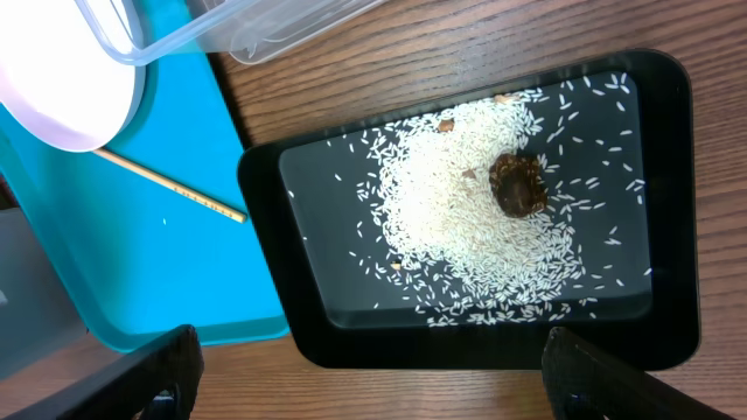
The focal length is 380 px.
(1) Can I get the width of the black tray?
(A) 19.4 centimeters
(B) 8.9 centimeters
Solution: (A)
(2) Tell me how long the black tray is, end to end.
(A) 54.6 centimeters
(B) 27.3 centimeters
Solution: (B)
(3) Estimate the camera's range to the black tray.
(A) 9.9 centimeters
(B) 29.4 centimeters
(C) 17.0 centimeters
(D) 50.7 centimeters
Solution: (B)
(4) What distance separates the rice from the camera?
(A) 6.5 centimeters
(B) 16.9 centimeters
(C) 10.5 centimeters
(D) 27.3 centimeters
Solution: (D)
